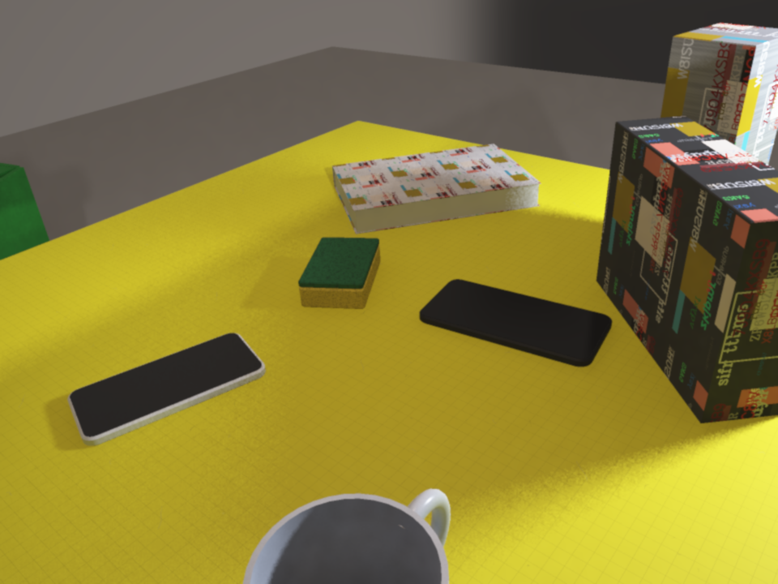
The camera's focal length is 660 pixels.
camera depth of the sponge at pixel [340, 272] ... 618 millimetres
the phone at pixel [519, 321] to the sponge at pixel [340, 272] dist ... 170 millimetres
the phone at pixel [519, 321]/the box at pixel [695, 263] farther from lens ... The phone
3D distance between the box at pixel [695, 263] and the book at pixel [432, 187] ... 382 millimetres
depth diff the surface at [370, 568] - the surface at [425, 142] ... -671 millimetres
